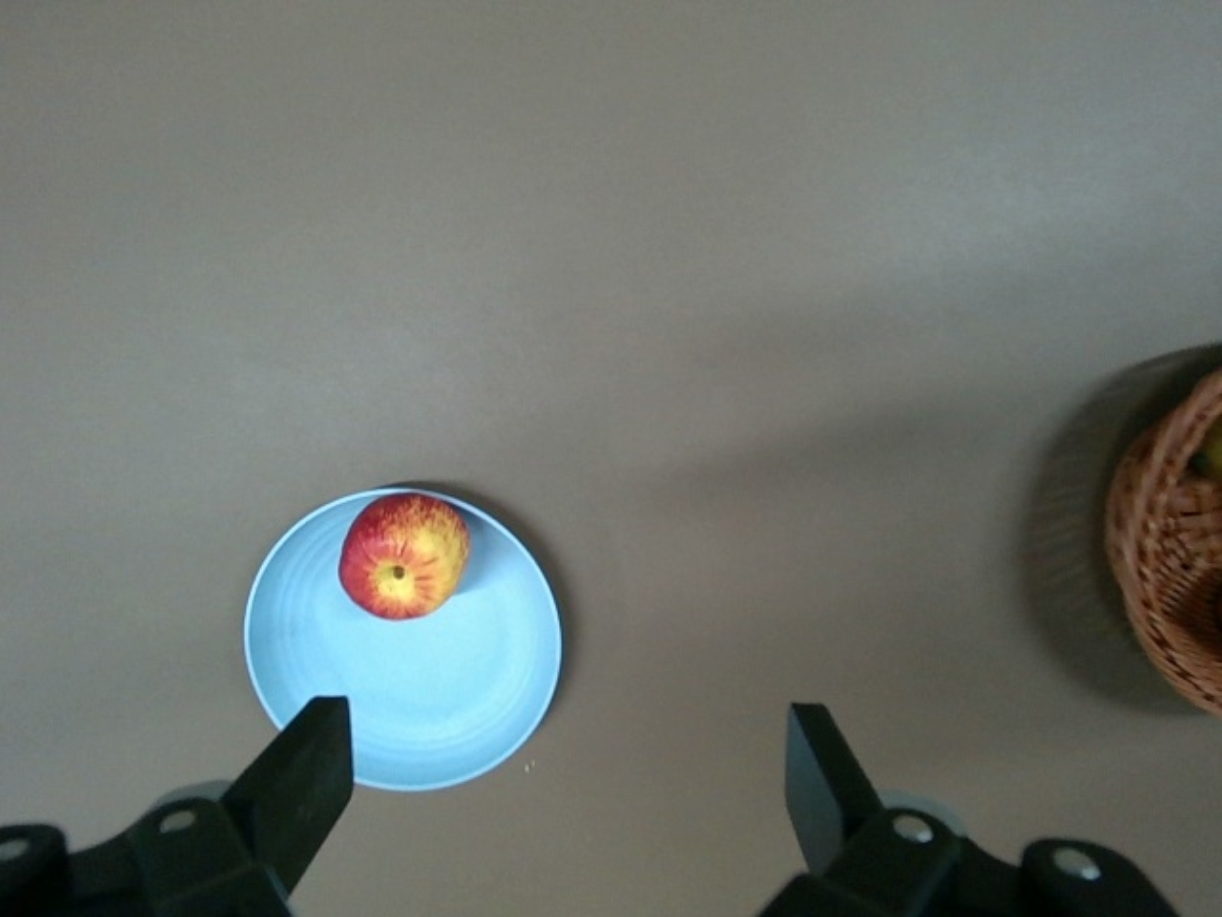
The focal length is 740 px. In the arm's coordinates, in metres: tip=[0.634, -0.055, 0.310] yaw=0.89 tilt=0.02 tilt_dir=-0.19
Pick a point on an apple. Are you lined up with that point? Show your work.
Apple: at (405, 553)
Spot straight below the gripper: (597, 512)
Gap right in the picture ≈ -0.104 m
Gap up in the picture ≈ -0.008 m
Picture right, in the arm's axes = (cos(yaw), sin(yaw)) = (cos(0.89), sin(0.89)) = (0.629, 0.777)
Picture up, in the arm's axes = (-sin(yaw), cos(yaw)) = (-0.777, 0.629)
Move = gap right × picture right + gap up × picture up = -0.104 × (0.629, 0.777) + (-0.008) × (-0.777, 0.629) = (-0.059, -0.086) m
Goal = tip + move = (0.634, -0.055) + (-0.059, -0.086) = (0.575, -0.141) m
Length of the move = √((-0.059)² + (-0.086)²) = 0.104 m
Lined up (within 0.02 m)? 0.104 ≥ 0.02, so no
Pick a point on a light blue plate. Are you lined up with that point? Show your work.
Light blue plate: at (447, 688)
Spot straight below the gripper: (597, 512)
Gap right in the picture ≈ -0.102 m
Gap up in the picture ≈ -0.116 m
Picture right, in the arm's axes = (cos(yaw), sin(yaw)) = (cos(0.89), sin(0.89)) = (0.629, 0.777)
Picture up, in the arm's axes = (-sin(yaw), cos(yaw)) = (-0.777, 0.629)
Move = gap right × picture right + gap up × picture up = -0.102 × (0.629, 0.777) + (-0.116) × (-0.777, 0.629) = (0.026, -0.152) m
Goal = tip + move = (0.634, -0.055) + (0.026, -0.152) = (0.660, -0.207) m
Length of the move = √(0.026² + (-0.152)²) = 0.154 m
Lined up (within 0.02 m)? 0.154 ≥ 0.02, so no
